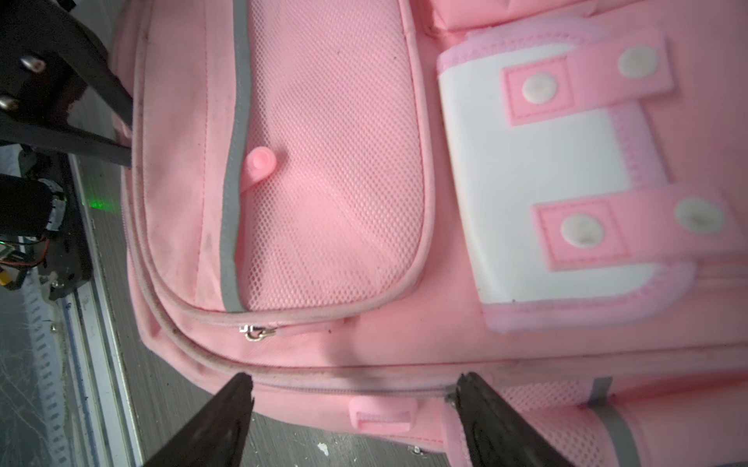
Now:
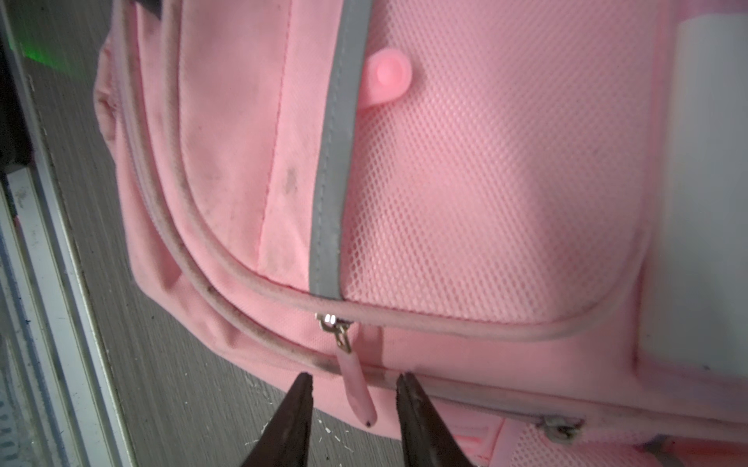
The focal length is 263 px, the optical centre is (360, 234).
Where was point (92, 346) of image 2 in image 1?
[127, 413]
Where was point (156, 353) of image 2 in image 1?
[171, 415]
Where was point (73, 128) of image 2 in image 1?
[117, 248]
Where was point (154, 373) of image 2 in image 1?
[170, 433]
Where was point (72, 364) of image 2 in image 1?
[114, 431]
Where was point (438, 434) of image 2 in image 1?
on the gripper
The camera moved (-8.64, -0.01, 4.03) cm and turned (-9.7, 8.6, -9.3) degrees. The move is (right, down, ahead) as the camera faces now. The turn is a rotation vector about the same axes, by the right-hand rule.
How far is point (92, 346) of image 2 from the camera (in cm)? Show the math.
Same point in image 1: (127, 413)
Lens distortion: small, but non-square pixels can throw off triangulation
Depth by eye ≈ 21.9 cm
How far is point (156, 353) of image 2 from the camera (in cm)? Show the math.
Same point in image 1: (171, 415)
Lens distortion: small, but non-square pixels can throw off triangulation
Depth by eye ≈ 21.4 cm
